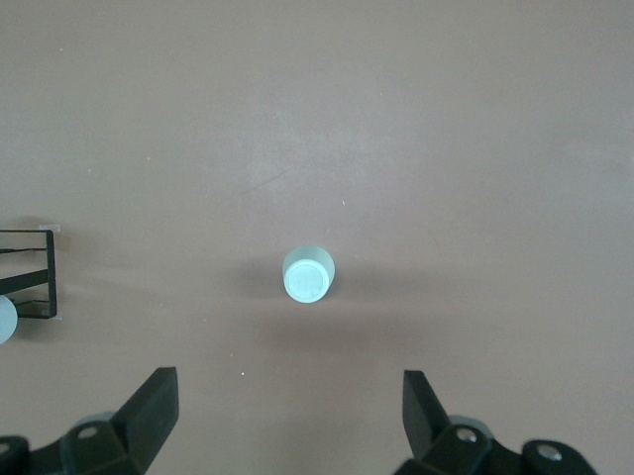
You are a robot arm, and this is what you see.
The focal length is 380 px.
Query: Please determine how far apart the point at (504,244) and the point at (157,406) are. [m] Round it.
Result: 0.54 meters
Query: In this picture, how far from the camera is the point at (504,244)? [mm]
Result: 557 millimeters
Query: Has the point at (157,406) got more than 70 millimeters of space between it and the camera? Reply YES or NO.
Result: YES
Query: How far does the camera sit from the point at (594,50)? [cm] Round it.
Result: 53 centimeters
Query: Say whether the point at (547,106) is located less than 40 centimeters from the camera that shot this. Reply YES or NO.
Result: NO
